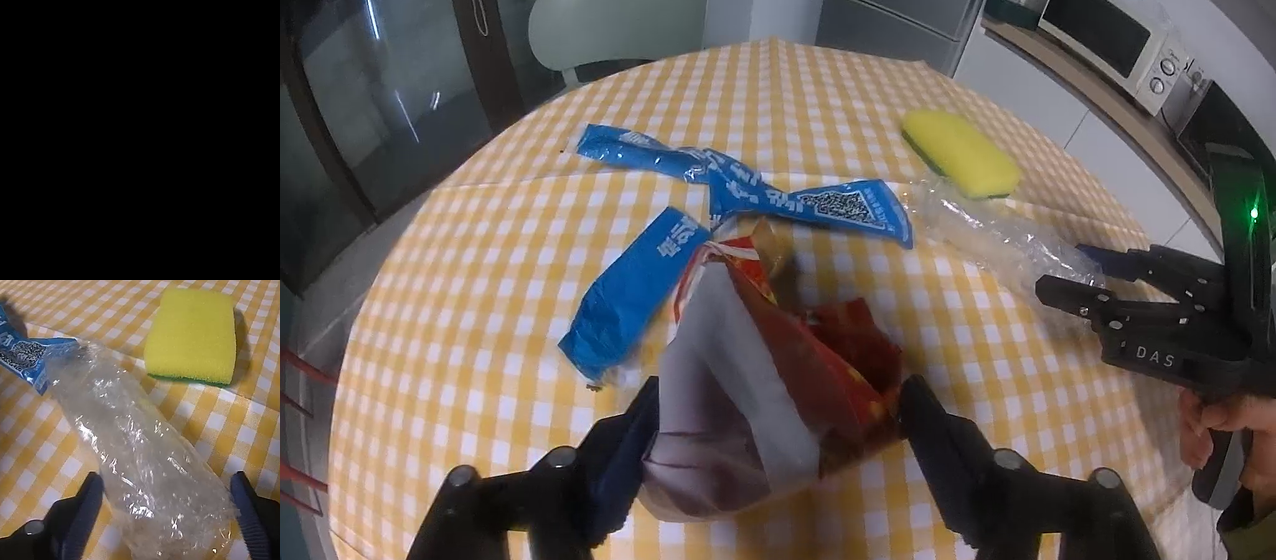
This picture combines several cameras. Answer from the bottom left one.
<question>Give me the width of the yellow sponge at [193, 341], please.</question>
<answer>Around 0.059 meters</answer>
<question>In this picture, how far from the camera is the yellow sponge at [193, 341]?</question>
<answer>Around 0.165 meters</answer>
